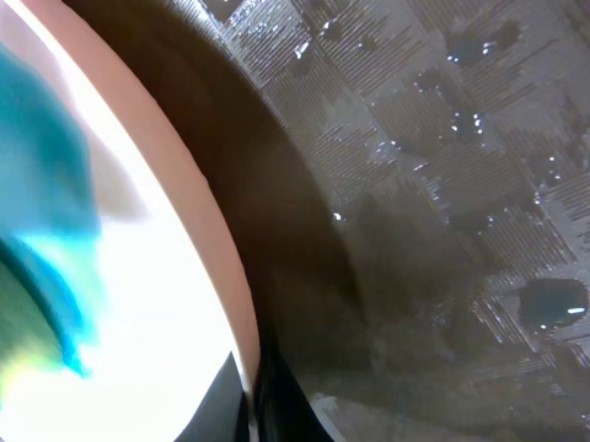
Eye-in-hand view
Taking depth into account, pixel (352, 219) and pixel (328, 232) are 5 millimeters apart.
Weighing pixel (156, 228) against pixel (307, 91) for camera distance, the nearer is pixel (307, 91).
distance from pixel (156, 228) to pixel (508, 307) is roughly 68 millimeters
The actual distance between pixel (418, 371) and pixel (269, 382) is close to 28 millimeters.
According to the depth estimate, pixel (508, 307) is 66 millimeters from the camera.
